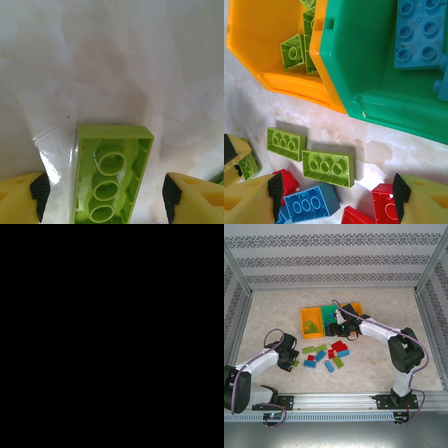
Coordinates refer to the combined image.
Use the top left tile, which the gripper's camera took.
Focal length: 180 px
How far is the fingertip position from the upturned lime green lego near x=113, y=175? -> approximately 1.1 centimetres
